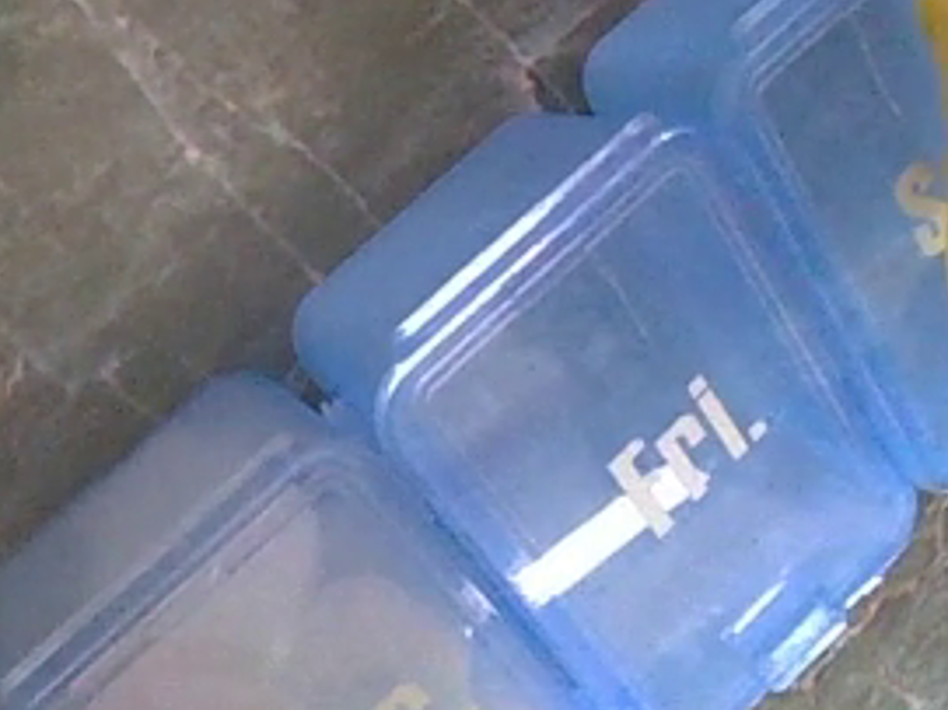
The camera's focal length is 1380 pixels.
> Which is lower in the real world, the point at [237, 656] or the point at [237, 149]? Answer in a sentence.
The point at [237, 149] is lower.
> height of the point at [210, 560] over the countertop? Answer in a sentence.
Its height is 2.0 cm.
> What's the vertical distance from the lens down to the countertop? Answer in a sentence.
The camera is at 9.4 cm.
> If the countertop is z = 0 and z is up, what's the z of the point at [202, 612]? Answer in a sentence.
Its height is 2.1 cm.
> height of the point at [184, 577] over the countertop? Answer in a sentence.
Its height is 2.0 cm.
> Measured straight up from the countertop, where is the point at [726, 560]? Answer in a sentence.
Its height is 2.3 cm.
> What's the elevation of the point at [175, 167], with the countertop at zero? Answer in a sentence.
Its height is 0.0 cm.
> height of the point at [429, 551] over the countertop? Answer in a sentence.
Its height is 2.1 cm.
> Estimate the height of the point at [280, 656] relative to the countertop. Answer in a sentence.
It's 2.1 cm up.
